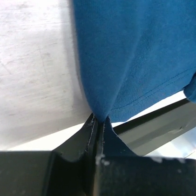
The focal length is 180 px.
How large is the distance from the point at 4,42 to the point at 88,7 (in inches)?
1.48

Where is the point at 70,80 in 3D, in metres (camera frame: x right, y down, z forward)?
(-0.016, -0.010, 0.106)

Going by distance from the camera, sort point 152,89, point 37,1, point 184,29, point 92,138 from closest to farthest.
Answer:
point 37,1 < point 92,138 < point 184,29 < point 152,89

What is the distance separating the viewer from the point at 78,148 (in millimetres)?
82

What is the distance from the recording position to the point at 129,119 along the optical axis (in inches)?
8.07

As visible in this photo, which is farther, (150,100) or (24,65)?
(150,100)

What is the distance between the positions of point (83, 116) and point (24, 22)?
3.27 inches

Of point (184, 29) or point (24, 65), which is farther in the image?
point (184, 29)

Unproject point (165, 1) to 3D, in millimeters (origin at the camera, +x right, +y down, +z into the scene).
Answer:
(37, -53, 99)

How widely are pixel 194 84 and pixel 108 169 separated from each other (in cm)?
19.5

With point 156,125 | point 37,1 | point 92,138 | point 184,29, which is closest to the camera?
point 37,1

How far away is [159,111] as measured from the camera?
0.745 feet

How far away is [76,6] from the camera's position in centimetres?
7.6

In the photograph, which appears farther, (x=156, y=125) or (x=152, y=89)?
(x=156, y=125)

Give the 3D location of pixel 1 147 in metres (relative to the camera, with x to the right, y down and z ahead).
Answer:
(-0.061, 0.032, 0.118)

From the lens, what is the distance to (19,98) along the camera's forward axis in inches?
3.81

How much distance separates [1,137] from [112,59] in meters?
0.081

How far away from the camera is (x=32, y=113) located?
0.110m

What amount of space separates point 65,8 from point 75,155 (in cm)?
5.9

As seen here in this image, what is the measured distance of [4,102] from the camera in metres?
0.094

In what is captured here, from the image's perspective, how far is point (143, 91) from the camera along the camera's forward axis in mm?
159

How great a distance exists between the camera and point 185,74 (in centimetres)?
17.8

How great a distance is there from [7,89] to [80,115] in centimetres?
5.9
